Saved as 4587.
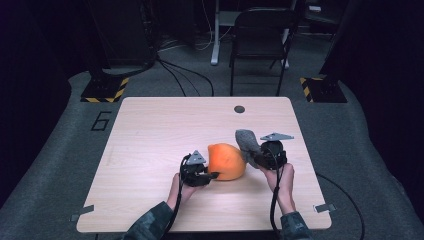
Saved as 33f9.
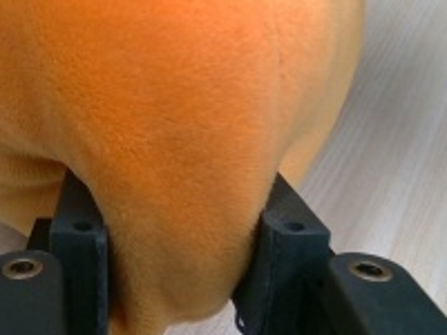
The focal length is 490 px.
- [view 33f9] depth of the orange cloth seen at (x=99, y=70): 6.8 cm
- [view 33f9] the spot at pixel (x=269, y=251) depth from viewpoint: 7.9 cm
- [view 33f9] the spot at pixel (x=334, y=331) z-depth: 7.2 cm
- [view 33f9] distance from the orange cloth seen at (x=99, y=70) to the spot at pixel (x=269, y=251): 3.8 cm
